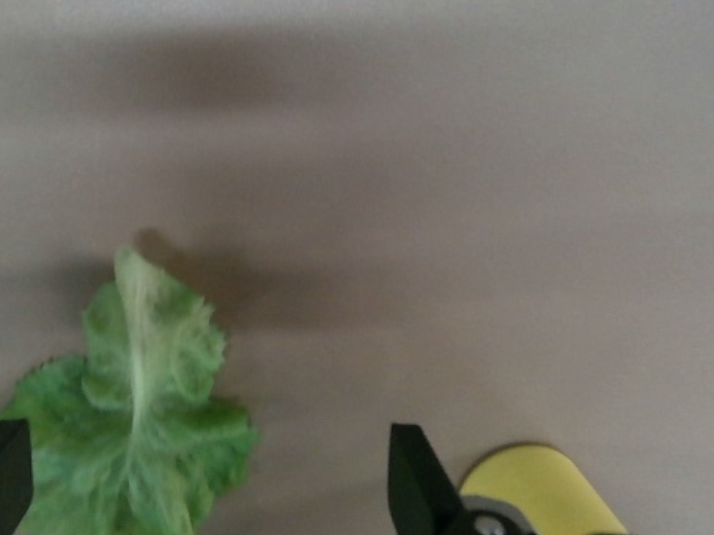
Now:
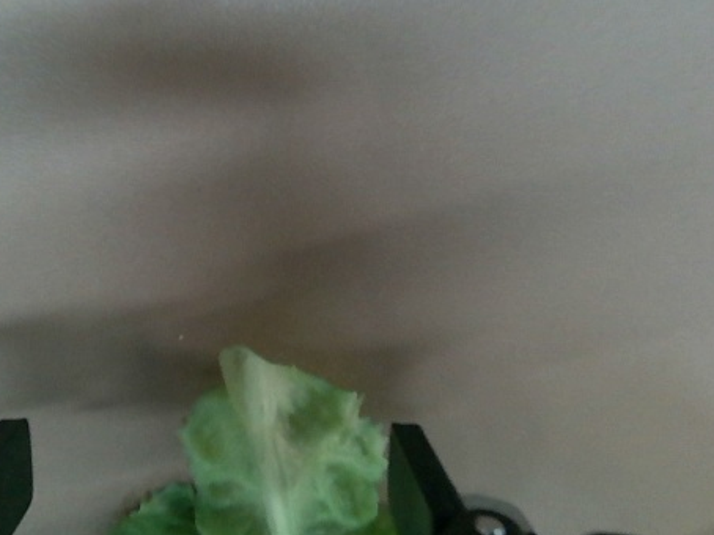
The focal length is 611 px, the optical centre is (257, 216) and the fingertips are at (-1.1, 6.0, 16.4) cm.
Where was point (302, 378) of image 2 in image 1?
[168, 279]
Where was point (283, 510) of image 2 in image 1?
[141, 372]
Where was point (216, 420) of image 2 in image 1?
[107, 306]
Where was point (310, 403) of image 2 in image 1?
[171, 298]
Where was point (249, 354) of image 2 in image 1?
[133, 252]
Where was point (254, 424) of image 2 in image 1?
[129, 303]
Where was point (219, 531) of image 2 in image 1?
[97, 388]
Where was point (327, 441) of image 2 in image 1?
[181, 330]
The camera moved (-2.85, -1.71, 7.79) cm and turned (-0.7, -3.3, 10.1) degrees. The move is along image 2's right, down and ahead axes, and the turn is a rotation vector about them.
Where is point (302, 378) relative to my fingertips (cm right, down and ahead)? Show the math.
Match in image 1: (168, 279)
Lens distortion: small
With the camera's turn undone = (168, 279) rotated by (0.7, 3.3, -10.1) degrees = (215, 283)
Parallax in y = 283 − 378 = -95 px
Pixels from centre = 283 − 216 = 67 px
Depth = (focal length × move down − pixels from centre × move ahead) / parallax = (611 × (-1.71) − 67 × 7.79) / (-95) = (-1044.81 − 521.93) / (-95) = -1566.74 / (-95) = 16.5 cm
Right of the camera = (x − centre x) × depth / focal length = (302 − 257) × 16.5 / 611 = 1.2 cm
Down from the camera = (y − centre y) × depth / focal length = (378 − 216) × 16.5 / 611 = 4.4 cm
From the fingertips = (right, down, depth) − fingertips = (1.2, 4.4, 16.5) − (-1.1, 6.0, 16.4) = (2.3, -1.6, 0.1) cm
Between the fingers? maybe
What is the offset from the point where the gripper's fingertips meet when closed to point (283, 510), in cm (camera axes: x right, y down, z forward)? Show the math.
Match in image 1: (141, 372)
Lens distortion: small
With the camera's turn undone = (141, 372) rotated by (0.7, 3.3, -10.1) degrees = (205, 378)
Parallax in y = 378 − 510 = -132 px
Pixels from centre = 378 − 216 = 162 px
Depth = (focal length × move down − pixels from centre × move ahead) / parallax = (611 × (-1.71) − 162 × 7.79) / (-132) = (-1044.81 − 1261.98) / (-132) = -2306.79 / (-132) = 17.5 cm
Right of the camera = (x − centre x) × depth / focal length = (283 − 257) × 17.5 / 611 = 0.7 cm
Down from the camera = (y − centre y) × depth / focal length = (510 − 216) × 17.5 / 611 = 8.4 cm
From the fingertips = (right, down, depth) − fingertips = (0.7, 8.4, 17.5) − (-1.1, 6.0, 16.4) = (1.8, 2.4, 1.1) cm
Between the fingers? no
